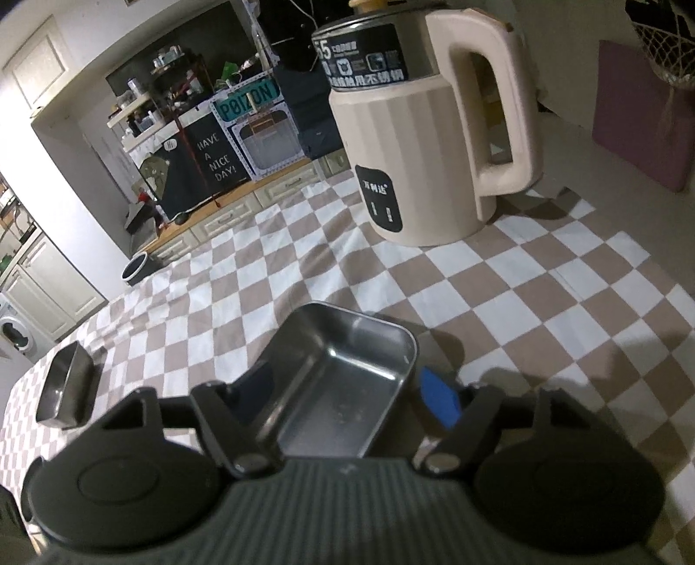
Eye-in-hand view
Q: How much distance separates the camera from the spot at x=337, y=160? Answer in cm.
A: 173.0 centimetres or so.
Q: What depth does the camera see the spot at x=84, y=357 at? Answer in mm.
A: About 352 millimetres from the camera.
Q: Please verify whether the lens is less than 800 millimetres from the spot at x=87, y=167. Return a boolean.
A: False
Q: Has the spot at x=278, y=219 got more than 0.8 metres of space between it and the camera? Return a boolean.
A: False
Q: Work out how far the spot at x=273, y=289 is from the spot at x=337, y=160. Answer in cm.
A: About 158.4 centimetres, straight-line.
